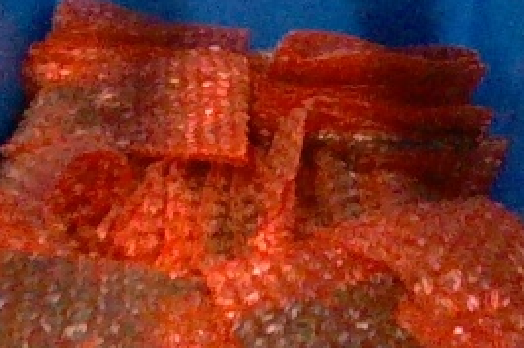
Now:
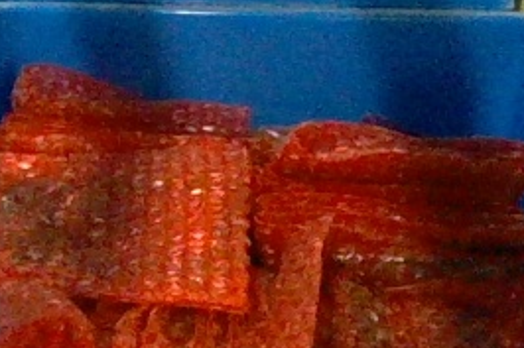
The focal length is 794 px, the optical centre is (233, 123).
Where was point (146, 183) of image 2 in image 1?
[166, 80]
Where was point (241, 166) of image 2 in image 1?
[241, 68]
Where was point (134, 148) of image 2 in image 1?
[155, 57]
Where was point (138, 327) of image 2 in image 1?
[163, 172]
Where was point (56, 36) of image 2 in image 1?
out of view
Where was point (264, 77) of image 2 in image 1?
[261, 9]
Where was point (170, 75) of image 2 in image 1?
[182, 7]
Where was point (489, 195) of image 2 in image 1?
[442, 91]
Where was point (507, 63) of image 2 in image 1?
out of view
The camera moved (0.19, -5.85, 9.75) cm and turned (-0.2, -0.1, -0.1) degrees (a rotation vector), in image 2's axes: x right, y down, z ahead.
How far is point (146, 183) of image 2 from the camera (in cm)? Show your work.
In image 1: (166, 80)
Lens distortion: small
Without the rotation = (166, 80) rotated by (0.2, 0.1, 0.1) degrees = (167, 77)
Parallax in y = 77 - 183 = -106 px
Pixels from centre = 77 - 123 = -46 px
Depth = (focal length × move down - pixels from centre × move ahead) / parallax = (794 × (-5.85) - (-46) × 9.75) / (-106) = (-4644.9 - (-448.5)) / (-106) = -4196.4 / (-106) = 39.6 cm
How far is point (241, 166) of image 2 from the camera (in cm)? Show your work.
In image 1: (241, 68)
Lens distortion: small
Without the rotation = (241, 68) rotated by (0.2, 0.1, 0.1) degrees = (242, 65)
Parallax in y = 65 - 166 = -101 px
Pixels from centre = 65 - 123 = -58 px
Depth = (focal length × move down - pixels from centre × move ahead) / parallax = (794 × (-5.85) - (-58) × 9.75) / (-101) = (-4644.9 - (-565.5)) / (-101) = -4079.4 / (-101) = 40.4 cm
